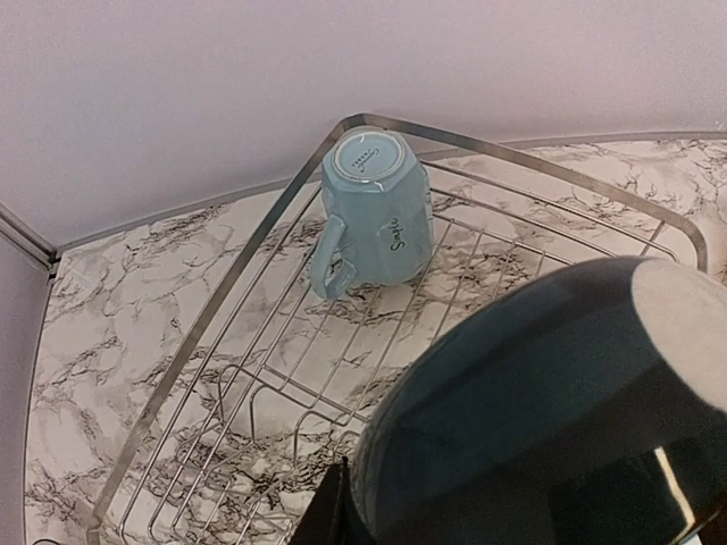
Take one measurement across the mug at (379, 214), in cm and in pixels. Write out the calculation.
Physical size ≈ 7.2 cm
Edge pixels: (327, 214), (431, 214)
Apparent size = 431 − 327 = 104 px
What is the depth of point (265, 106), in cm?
35.7
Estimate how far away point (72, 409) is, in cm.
33.4
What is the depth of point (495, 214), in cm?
37.1
